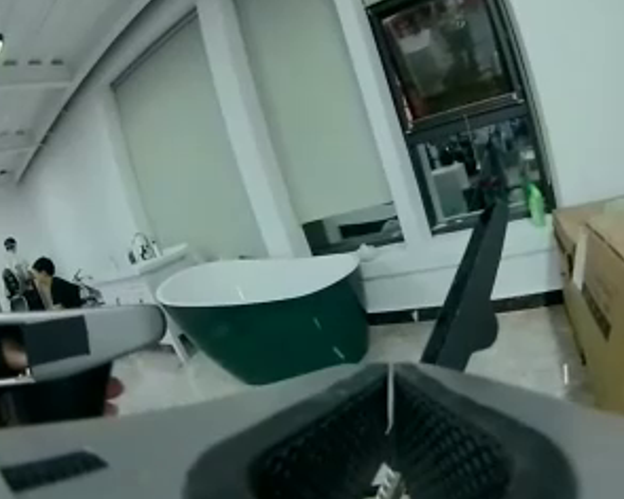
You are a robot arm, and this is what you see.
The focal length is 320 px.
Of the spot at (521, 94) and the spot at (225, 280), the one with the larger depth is the spot at (225, 280).
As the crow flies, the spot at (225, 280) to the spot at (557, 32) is 2.31 meters.
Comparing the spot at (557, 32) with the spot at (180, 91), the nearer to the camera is the spot at (557, 32).
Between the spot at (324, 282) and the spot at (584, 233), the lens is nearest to the spot at (584, 233).
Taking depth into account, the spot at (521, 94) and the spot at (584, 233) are 1.06 meters apart.
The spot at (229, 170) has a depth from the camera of 2.34 meters.
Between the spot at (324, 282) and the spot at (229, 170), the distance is 1.15 meters.
